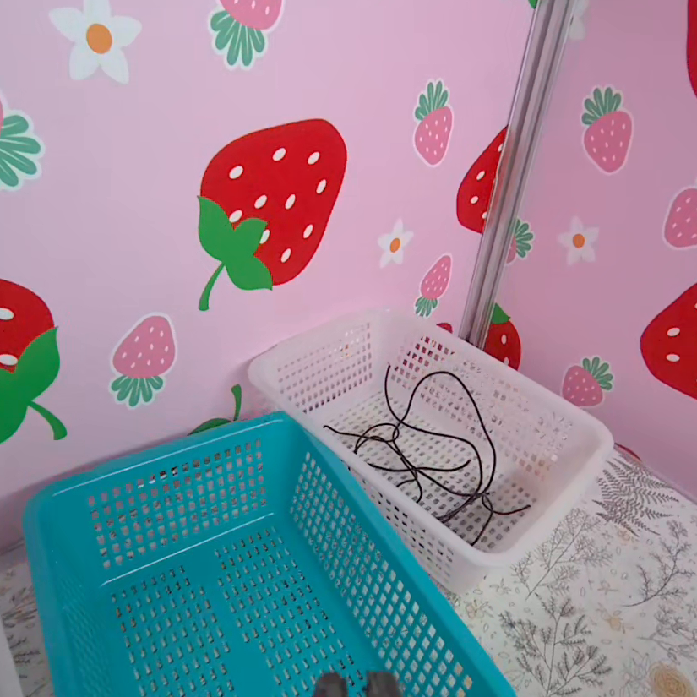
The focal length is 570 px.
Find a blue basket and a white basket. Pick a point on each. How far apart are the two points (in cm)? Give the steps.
Blue basket: at (227, 575), depth: about 55.1 cm
White basket: at (318, 375), depth: about 72.3 cm
Difference across the image: about 19.6 cm
Depth difference = 72.3 - 55.1 = 17.2 cm
Total distance = sqrt(difference across the image^2 + depth difference^2) = sqrt(19.6^2 + 17.2^2) = 26.1 cm
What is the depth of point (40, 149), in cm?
43.2
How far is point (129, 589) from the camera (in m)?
0.529
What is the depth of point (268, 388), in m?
0.607
